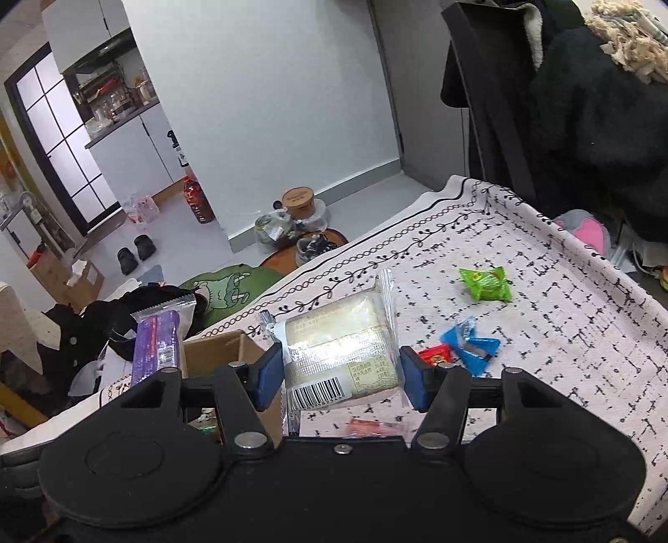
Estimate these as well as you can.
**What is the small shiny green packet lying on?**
The black-and-white patterned cloth

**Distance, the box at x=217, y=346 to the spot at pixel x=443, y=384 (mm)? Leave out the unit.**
257

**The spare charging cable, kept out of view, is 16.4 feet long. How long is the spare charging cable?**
16.4 feet

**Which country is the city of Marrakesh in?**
Marrakesh is in Morocco.

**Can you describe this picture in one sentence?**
A black gripper with blue pads holds a clear plastic package over a black-and-white patterned cloth scattered with small wrapped items, with a cluttered room and white cabinets behind.

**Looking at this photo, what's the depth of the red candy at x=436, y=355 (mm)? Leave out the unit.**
295

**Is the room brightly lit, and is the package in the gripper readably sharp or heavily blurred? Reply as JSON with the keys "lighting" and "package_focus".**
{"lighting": "bright", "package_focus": "fairly sharp"}

